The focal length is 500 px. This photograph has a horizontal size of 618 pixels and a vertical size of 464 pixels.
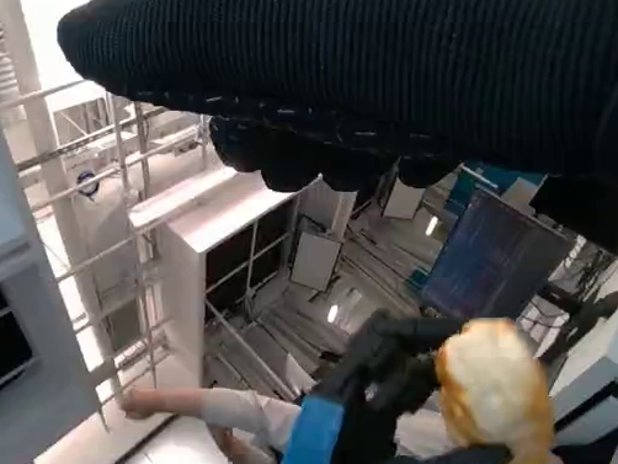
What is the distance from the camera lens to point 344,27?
0.09 metres

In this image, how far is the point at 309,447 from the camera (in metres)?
0.27

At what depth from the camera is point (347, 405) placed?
0.28m

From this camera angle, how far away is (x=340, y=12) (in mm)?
89

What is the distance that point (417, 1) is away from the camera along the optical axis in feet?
0.28

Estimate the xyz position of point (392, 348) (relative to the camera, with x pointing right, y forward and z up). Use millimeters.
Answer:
(51, 307, -72)

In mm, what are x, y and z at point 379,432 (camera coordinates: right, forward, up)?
(43, 302, -122)

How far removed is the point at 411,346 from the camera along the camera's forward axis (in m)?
0.31

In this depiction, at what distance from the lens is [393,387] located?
30.6 cm

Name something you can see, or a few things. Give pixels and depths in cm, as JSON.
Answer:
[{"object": "roll", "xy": [495, 393], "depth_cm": 26.2}]

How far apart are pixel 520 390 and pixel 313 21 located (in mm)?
236

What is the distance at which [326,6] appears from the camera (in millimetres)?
89
